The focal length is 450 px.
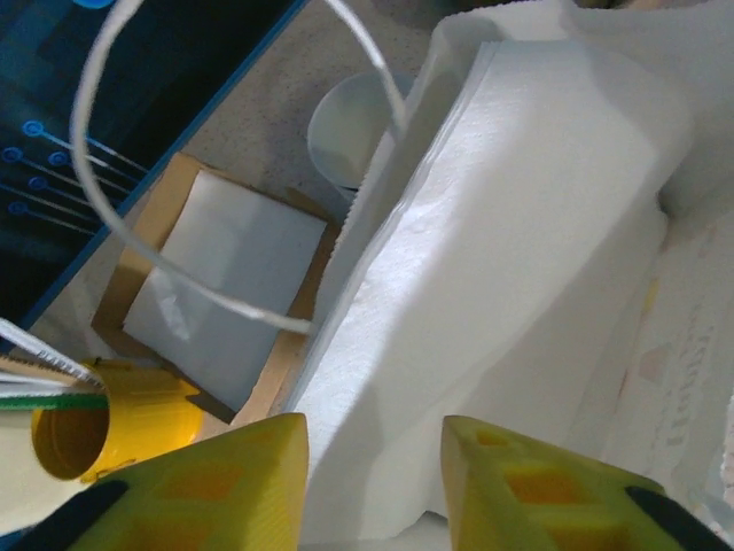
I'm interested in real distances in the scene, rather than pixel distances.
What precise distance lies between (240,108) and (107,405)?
355mm

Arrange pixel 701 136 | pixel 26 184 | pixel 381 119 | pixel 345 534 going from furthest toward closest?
pixel 26 184 > pixel 381 119 > pixel 701 136 > pixel 345 534

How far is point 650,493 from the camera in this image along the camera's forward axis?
62mm

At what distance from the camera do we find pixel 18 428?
40.6 cm

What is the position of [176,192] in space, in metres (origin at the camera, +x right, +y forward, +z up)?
(-0.212, 0.493, 0.091)

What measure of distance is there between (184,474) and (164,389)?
39.9cm

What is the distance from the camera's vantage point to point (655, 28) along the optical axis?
15.0 centimetres

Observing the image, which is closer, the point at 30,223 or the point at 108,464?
the point at 108,464

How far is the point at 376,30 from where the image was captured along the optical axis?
492mm

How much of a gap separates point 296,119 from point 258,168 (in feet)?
0.227

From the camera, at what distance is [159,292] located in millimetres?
494

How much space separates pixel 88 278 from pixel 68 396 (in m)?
0.212

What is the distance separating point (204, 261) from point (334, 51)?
0.910 ft

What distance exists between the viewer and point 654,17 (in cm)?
14.7

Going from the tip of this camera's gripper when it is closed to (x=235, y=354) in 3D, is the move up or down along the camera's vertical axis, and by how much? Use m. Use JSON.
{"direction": "down", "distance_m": 0.045}

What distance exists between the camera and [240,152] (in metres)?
0.519

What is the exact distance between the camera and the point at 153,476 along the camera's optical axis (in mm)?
66

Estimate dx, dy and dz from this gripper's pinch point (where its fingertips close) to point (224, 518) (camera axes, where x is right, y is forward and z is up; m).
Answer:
(-0.020, -0.036, 0.003)

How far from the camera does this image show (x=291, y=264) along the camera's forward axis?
0.448 metres

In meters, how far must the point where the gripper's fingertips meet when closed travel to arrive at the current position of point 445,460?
0.017

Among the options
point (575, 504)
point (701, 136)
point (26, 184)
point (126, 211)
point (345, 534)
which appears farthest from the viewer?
point (126, 211)

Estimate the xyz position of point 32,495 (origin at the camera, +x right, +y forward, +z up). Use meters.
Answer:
(-0.316, 0.418, -0.208)

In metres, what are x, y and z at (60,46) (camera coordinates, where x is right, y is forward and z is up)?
(-0.295, 0.425, 0.219)

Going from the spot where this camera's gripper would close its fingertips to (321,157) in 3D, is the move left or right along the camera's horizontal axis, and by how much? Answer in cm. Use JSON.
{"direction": "left", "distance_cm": 3.4}

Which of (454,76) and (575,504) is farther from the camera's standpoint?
(454,76)

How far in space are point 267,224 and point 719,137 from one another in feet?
1.237

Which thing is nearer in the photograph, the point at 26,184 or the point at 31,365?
the point at 31,365
